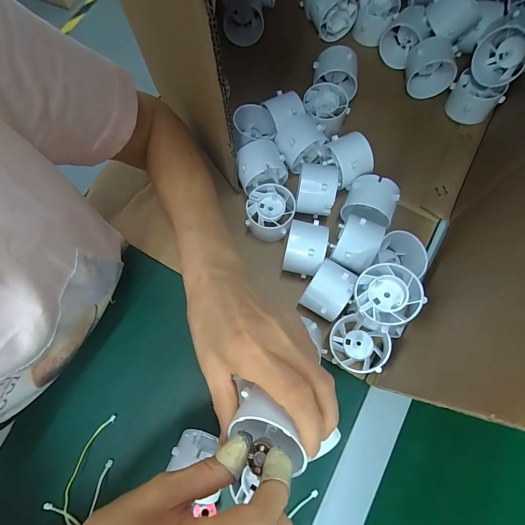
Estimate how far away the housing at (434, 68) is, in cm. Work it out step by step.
Edges: (430, 37), (430, 98)
True size ≈ 7.0 cm
Apparent size = 98 - 37 = 61 px
Focal length ≈ 300 px
Distance from the camera = focal length · true size / apparent size = 300 · 7.0 / 61 = 34.4 cm
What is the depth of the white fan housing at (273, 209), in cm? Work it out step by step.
Edges: (270, 183), (270, 242)
True size ≈ 6.0 cm
Apparent size = 242 - 183 = 59 px
Distance from the camera = focal length · true size / apparent size = 300 · 6.0 / 59 = 30.5 cm
